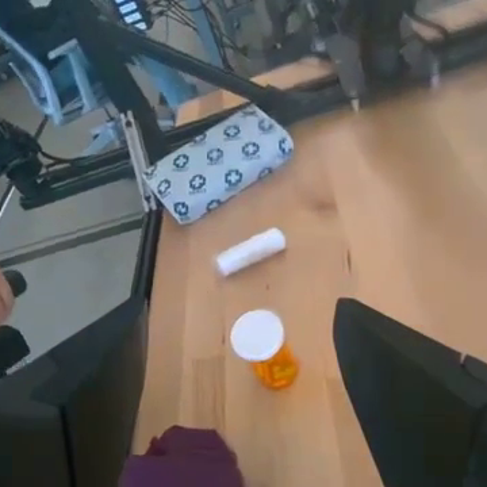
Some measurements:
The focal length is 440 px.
Question: The bottle at pixel [264, 348] — left of the gripper or not?
Answer: no

Question: how far is the bottle at pixel [264, 348] in front of gripper along the direction its pointing
Answer: 20.0 cm

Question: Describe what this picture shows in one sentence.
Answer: Two dark gripper fingers frame a wooden tabletop holding an orange bottle with a white cap, a small white cylinder and a pale pouch printed with dark cross symbols.

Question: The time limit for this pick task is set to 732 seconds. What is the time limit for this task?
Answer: 732 seconds

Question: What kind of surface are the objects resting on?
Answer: A light wooden tabletop

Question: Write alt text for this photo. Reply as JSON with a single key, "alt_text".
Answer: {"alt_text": "An orange bottle with a white lid, a white roll and a patterned pouch on a wooden table, seen between dark gripper fingers"}

